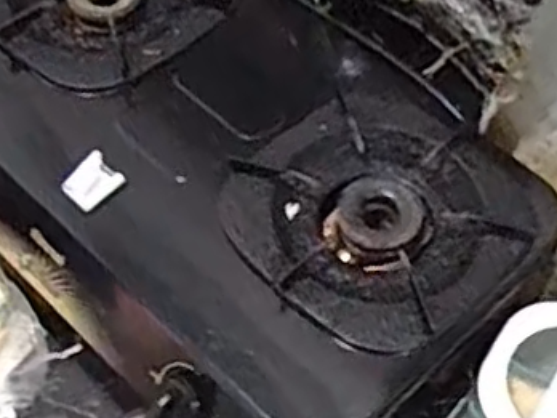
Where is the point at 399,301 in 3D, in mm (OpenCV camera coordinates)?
(93, 72, 694)

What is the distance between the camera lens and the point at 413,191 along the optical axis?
0.775m

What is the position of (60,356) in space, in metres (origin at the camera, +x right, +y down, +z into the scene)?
(-0.190, 0.129, 0.793)

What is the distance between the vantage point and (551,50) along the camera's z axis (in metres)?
0.788

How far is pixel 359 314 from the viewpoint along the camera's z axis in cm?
68.7

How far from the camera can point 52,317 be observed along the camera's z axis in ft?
2.584

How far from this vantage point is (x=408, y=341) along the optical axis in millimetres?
672

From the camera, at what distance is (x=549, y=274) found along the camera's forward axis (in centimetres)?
83.0

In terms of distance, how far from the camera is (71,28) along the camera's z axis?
0.889 m

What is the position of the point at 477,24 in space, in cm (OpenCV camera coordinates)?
(17.1, -15.5, 78.9)

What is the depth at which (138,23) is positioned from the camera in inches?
35.29

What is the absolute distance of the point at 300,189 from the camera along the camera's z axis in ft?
2.492
